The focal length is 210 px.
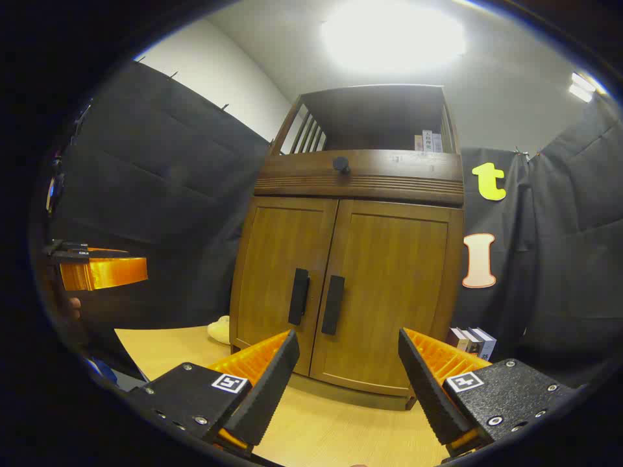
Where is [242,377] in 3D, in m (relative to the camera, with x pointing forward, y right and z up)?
(0.081, -0.042, -0.085)

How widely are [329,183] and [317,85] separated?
2060mm

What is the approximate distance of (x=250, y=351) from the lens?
11.1cm

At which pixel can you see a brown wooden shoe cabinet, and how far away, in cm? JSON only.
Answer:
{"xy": [357, 178], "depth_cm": 47.5}

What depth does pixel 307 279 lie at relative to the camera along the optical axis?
0.440 meters

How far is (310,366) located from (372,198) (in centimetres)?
48.8

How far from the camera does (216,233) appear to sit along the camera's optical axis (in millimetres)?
1324

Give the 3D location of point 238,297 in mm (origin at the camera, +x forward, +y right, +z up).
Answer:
(546, -216, -203)

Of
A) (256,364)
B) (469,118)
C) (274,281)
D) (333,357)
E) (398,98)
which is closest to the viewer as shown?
(256,364)

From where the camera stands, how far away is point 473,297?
0.686 metres

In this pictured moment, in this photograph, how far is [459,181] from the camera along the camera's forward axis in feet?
1.178

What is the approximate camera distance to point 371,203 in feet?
1.453

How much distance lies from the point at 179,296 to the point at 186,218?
543mm

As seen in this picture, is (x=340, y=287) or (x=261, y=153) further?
(x=261, y=153)

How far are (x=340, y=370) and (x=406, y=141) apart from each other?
1.040 metres

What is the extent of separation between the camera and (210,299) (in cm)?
121.2

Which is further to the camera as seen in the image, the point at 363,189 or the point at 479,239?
the point at 479,239

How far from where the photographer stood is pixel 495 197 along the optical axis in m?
0.760
